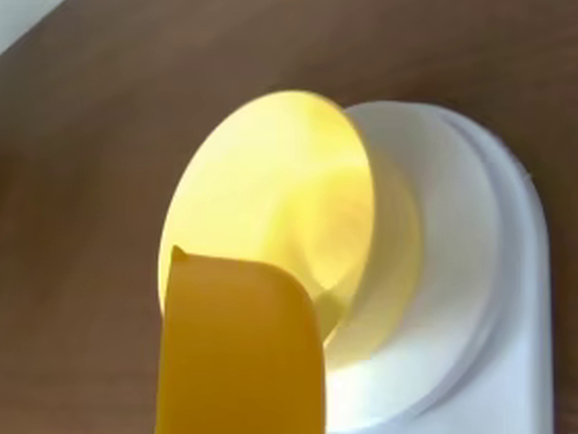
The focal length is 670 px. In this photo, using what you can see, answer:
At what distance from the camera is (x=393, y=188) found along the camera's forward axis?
0.247 metres

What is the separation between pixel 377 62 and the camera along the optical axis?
1.191 feet

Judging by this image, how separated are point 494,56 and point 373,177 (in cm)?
12.0

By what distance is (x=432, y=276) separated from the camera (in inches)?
10.21

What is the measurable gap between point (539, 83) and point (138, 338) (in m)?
0.282

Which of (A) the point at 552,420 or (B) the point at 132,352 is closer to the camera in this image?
(A) the point at 552,420

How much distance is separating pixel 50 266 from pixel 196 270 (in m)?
0.474

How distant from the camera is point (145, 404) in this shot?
42.0cm

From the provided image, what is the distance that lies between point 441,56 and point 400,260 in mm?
133

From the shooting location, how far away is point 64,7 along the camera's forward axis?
0.671m

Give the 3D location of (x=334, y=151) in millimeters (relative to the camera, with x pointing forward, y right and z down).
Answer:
(291, 17, -27)

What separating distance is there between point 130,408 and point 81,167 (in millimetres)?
228

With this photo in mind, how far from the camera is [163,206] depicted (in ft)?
1.514

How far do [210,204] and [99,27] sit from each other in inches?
14.34

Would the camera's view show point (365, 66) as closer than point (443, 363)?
No

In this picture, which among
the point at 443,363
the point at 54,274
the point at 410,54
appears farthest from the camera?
the point at 54,274

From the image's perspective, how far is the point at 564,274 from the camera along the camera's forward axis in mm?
271

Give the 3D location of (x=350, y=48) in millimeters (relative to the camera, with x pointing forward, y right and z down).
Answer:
(378, 31, -90)

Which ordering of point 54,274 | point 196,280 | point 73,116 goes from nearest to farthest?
point 196,280
point 54,274
point 73,116

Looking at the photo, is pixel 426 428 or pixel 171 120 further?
pixel 171 120

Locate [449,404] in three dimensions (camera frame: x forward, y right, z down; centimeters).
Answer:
(25.8, 5.8, 7.0)

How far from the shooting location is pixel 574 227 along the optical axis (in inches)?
10.77

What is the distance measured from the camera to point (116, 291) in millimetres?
477
